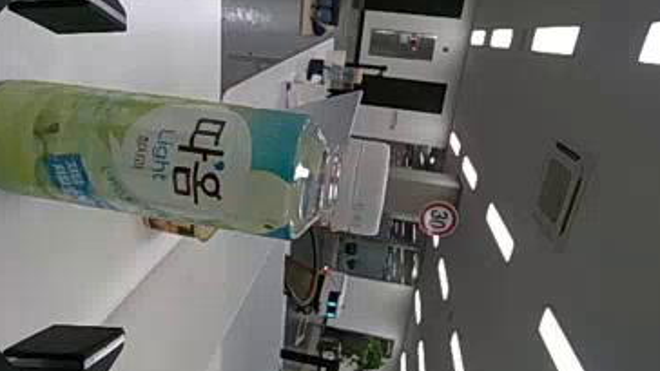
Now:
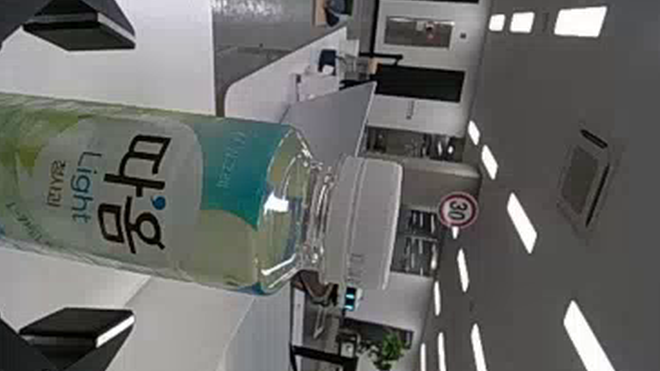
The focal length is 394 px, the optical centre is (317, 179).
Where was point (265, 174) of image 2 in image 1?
[296, 148]
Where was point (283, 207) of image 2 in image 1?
[306, 174]
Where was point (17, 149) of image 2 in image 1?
[110, 127]
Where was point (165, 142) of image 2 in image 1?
[222, 123]
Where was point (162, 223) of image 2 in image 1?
[221, 180]
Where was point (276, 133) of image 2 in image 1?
[300, 120]
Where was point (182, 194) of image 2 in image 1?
[236, 160]
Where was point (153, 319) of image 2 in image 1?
[168, 291]
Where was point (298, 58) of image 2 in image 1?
[288, 67]
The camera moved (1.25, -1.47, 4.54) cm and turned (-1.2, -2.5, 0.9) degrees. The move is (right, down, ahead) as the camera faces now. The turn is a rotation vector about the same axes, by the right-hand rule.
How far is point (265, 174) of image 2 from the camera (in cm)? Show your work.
Match in image 1: (296, 148)
Lens distortion: small
With the camera's turn undone = (296, 148) rotated by (1.2, 2.5, -0.9) degrees = (313, 140)
Parallax in x = 313 - 265 = 48 px
Pixels from centre = 313 - 317 = -4 px
Depth = (focal length × move right - pixels from centre × move ahead) / parallax = (394 × 1.25 - (-4) × 4.54) / 48 = (492.5 - (-18.16)) / 48 = 510.66 / 48 = 10.6 cm
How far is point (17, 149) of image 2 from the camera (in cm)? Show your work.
Match in image 1: (110, 127)
Lens distortion: small
With the camera's turn undone = (110, 127) rotated by (1.2, 2.5, -0.9) degrees = (130, 123)
Parallax in x = 130 - 17 = 113 px
Pixels from centre = 130 - 317 = -187 px
Depth = (focal length × move right - pixels from centre × move ahead) / parallax = (394 × 1.25 - (-187) × 4.54) / 113 = (492.5 - (-848.98)) / 113 = 1341.48 / 113 = 11.9 cm
